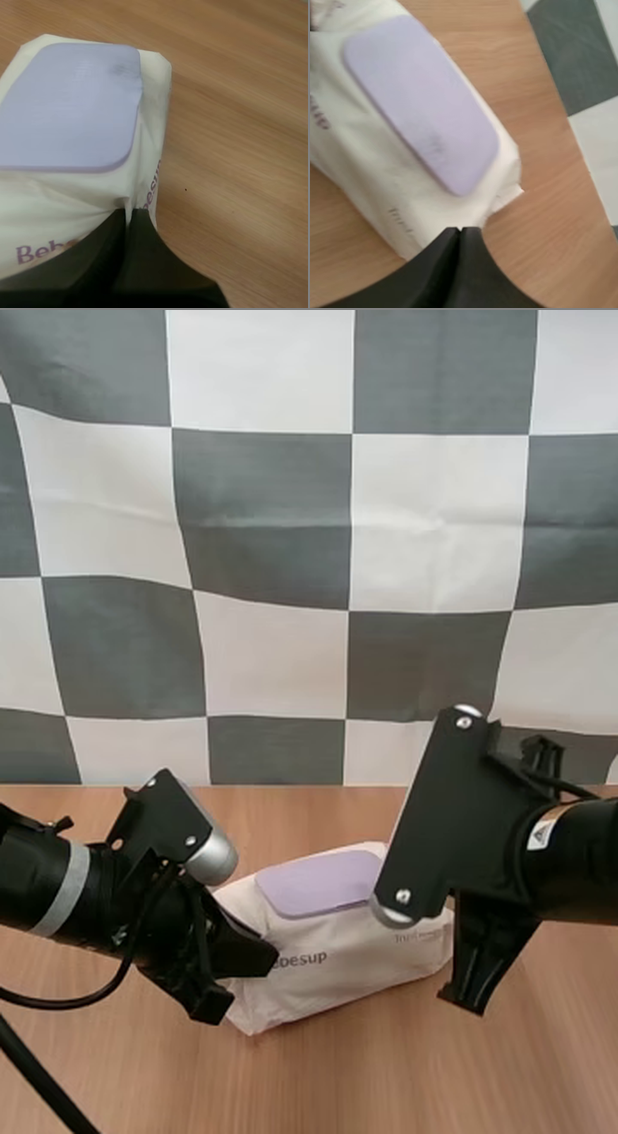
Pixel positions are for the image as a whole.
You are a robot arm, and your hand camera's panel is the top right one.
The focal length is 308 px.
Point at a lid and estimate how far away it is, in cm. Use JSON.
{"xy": [421, 100], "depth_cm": 19.4}
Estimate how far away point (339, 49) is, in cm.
16.2
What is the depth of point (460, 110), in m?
0.21
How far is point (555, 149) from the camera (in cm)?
38.0
